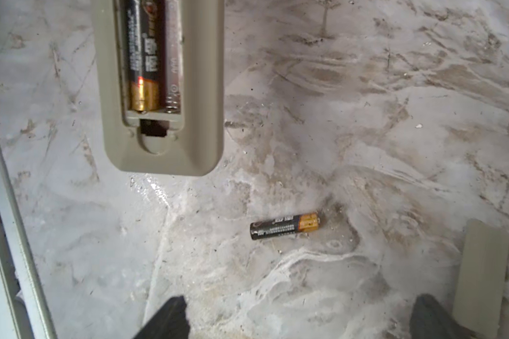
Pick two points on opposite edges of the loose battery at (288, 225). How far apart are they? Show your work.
Actual size ≈ 4.4 cm
Opposite edges: (250, 232), (320, 220)
Apparent size = √((320 - 250)² + (232 - 220)²) = 71 px
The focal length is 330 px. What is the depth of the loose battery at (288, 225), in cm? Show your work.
Depth = focal length · actual size / apparent size = 330 · 4.4 / 71 = 20.5 cm
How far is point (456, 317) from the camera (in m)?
0.18
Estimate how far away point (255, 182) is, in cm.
22.1
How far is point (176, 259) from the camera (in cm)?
21.2
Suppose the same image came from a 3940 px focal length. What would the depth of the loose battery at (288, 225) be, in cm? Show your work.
Depth = focal length · actual size / apparent size = 3940 · 4.4 / 71 = 244.2 cm
